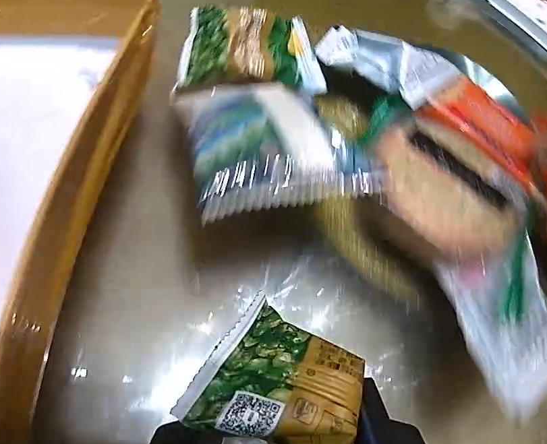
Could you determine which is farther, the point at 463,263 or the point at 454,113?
the point at 454,113

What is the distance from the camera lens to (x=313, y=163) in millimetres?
140

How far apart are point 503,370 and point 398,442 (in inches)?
3.18

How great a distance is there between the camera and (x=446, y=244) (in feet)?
0.512

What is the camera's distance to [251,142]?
0.475 feet

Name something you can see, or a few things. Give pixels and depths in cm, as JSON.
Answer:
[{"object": "yellow box", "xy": [76, 202], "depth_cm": 12.2}]

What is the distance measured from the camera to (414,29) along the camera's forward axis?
0.967ft

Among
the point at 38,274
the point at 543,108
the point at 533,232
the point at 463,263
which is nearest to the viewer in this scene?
the point at 38,274

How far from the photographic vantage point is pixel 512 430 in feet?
0.567

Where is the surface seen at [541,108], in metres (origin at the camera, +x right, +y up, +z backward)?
(0.224, 0.105, -0.295)

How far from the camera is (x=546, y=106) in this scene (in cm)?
30.1

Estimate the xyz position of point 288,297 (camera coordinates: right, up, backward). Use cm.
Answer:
(0.7, -3.3, -18.4)

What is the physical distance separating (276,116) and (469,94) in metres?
0.133

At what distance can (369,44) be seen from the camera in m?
0.204

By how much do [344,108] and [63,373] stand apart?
0.625 ft

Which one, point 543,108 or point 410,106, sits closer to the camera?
point 410,106

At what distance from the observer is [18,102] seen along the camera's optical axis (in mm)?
162

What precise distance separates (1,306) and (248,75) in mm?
136
